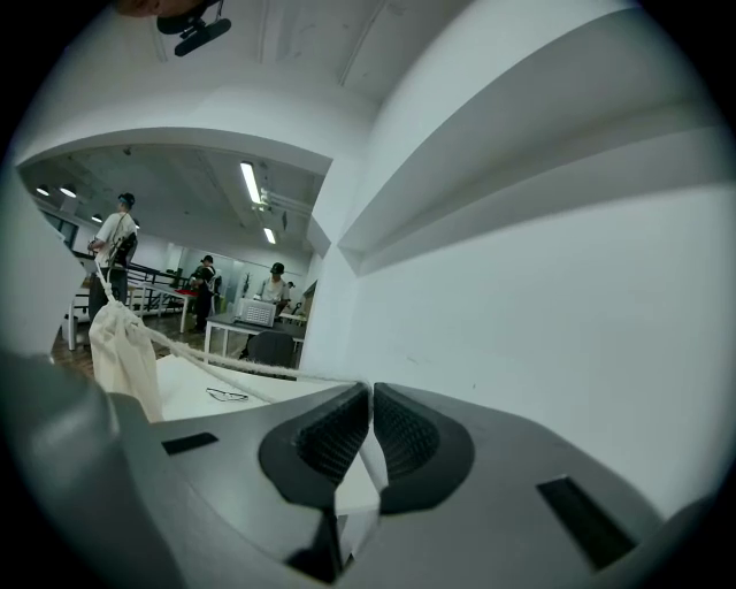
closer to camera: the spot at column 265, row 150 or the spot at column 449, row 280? the spot at column 449, row 280
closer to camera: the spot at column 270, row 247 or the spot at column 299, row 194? the spot at column 299, row 194
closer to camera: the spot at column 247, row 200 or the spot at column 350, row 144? the spot at column 350, row 144
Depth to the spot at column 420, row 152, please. 308mm
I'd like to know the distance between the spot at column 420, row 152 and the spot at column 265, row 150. 1428mm
